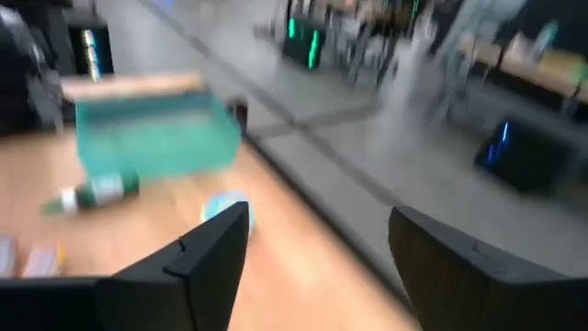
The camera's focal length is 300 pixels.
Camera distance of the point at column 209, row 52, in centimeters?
Depth: 348.5 cm.

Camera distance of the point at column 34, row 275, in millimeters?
Roughly 312 mm from the viewpoint.

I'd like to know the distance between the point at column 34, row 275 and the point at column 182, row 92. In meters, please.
The distance is about 0.428 m.

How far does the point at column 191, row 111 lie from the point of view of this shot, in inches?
It's roughly 26.2 in from the lens.

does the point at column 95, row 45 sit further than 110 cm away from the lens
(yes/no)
Yes

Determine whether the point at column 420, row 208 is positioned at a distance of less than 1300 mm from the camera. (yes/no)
No

